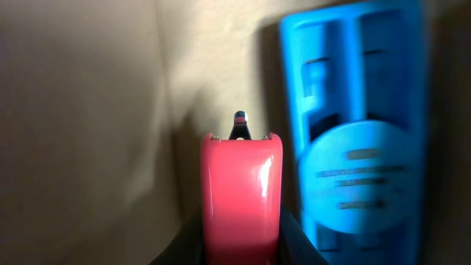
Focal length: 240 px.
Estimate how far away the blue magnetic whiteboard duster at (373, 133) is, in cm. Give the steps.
Actual size ≈ 5.2 cm
Edges: (292, 142), (425, 129)
Apparent size = sqrt((425 - 292)^2 + (142 - 129)^2) = 134 px
Distance from the camera = focal length * actual size / apparent size = 240 * 5.2 / 134 = 9.3 cm
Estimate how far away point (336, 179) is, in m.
0.103
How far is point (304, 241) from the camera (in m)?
0.064
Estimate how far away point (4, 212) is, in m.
0.169
